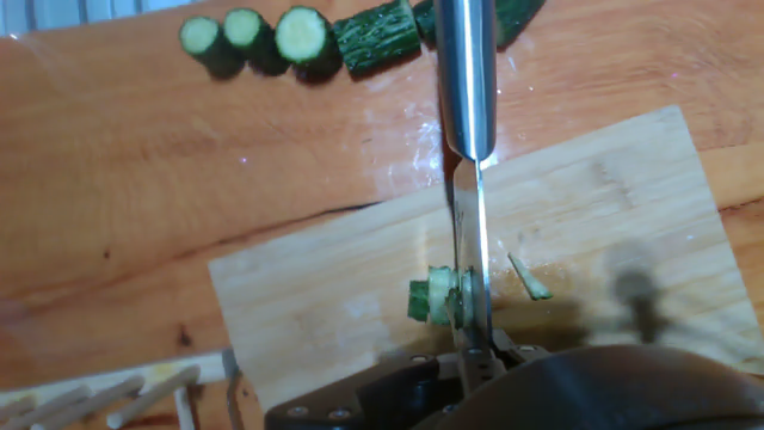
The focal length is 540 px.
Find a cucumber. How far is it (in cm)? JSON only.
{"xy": [377, 36], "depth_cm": 35.1}
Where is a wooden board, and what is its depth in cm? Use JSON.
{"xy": [601, 209], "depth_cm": 35.0}
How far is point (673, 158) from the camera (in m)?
0.346
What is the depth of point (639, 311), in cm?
34.6
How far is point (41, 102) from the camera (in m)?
0.416
